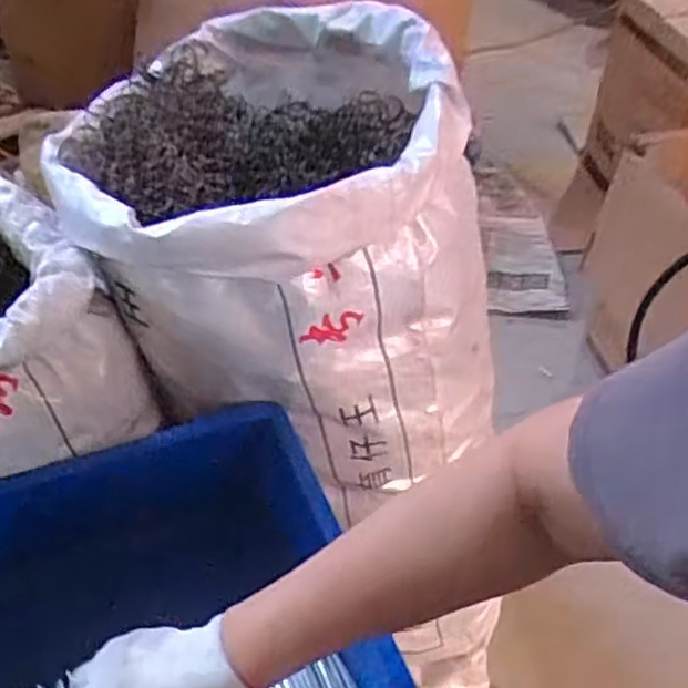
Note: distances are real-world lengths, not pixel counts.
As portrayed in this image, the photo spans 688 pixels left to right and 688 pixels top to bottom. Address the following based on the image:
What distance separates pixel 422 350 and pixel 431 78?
0.212m

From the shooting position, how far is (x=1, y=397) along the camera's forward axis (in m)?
0.531

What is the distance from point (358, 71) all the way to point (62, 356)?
1.479 ft

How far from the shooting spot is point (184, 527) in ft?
2.040

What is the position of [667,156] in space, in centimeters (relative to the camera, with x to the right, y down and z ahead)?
(52.8, -29.8, 146.0)

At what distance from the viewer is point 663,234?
152.6cm

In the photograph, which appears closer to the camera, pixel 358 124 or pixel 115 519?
pixel 115 519

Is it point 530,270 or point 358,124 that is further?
point 530,270

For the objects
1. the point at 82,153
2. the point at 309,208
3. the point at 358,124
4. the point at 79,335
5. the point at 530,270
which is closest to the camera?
the point at 309,208

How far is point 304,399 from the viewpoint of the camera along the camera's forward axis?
62.1 cm

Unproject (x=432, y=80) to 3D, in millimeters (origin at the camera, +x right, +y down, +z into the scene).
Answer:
(62, -199, 656)

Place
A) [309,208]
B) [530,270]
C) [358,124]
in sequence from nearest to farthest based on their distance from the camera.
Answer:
[309,208] → [358,124] → [530,270]

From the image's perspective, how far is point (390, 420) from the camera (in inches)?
25.73

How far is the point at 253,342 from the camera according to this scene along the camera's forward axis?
0.582 metres

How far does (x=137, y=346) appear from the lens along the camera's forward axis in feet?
2.175

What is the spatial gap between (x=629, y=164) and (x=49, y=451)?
3.853ft

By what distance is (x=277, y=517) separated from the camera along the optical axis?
63.4 cm

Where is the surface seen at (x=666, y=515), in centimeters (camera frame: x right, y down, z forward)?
(10.9, 6.1, 27.8)

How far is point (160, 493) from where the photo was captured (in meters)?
0.601

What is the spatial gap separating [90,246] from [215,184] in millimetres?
157

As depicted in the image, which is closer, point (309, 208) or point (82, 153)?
point (309, 208)

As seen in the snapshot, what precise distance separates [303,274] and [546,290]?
4.354 ft

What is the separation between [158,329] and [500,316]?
1.122 meters
